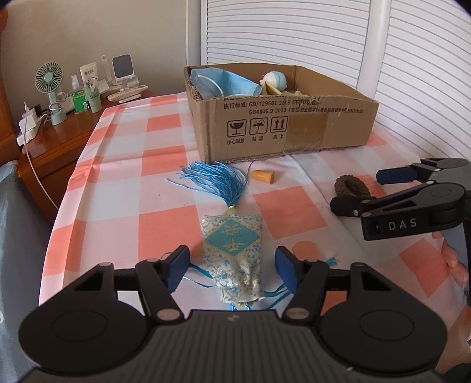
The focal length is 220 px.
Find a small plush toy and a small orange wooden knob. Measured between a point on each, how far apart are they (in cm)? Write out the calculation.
Small plush toy: pixel (275, 81), depth ≈ 38.5 cm
Small orange wooden knob: pixel (263, 177), depth ≈ 22.3 cm
Offset in the image plane ≈ 21.6 cm
Depth offset = 38.5 - 22.3 = 16.2 cm
Total distance = √(offset in the image plane² + depth offset²) = √(21.6² + 16.2²) = 27.0 cm
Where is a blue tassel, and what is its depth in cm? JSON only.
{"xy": [219, 181], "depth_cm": 22.3}
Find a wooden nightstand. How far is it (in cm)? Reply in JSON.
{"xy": [59, 141], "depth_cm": 41.3}
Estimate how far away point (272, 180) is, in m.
0.224
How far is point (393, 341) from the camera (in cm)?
3.8
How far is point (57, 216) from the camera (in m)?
0.185
